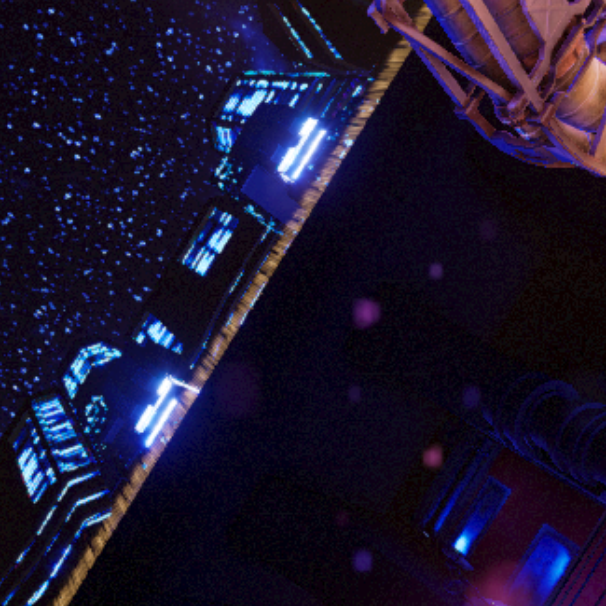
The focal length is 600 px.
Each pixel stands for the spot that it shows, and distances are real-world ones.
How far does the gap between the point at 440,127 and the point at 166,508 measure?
167ft

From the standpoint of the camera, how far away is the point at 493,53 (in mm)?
9835

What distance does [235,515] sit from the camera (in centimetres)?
6531

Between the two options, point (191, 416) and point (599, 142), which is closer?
point (599, 142)

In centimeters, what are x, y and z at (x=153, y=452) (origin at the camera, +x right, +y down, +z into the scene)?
(-1911, 2018, 8091)

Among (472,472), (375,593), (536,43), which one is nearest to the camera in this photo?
(536,43)

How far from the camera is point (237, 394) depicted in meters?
66.9

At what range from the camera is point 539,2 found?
9.83 metres

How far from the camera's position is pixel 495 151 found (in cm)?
6580

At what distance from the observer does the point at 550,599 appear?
9286mm

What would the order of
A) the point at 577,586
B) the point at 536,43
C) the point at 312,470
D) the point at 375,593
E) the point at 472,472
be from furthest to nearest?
the point at 312,470, the point at 472,472, the point at 375,593, the point at 577,586, the point at 536,43

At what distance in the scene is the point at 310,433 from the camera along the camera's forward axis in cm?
6711

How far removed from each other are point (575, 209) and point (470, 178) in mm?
12287

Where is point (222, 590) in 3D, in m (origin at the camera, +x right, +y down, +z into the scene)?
(-9.15, 33.40, 67.24)

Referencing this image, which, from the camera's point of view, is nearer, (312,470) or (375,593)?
(375,593)

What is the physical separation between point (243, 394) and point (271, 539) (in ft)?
53.5

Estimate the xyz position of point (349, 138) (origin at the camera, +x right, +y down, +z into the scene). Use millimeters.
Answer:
(6358, -19410, 77007)

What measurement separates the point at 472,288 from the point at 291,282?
73.9 ft

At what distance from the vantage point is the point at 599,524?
367 inches

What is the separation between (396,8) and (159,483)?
66.7m

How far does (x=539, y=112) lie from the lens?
10440mm

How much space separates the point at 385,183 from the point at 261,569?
153 feet

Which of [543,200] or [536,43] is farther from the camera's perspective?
[543,200]
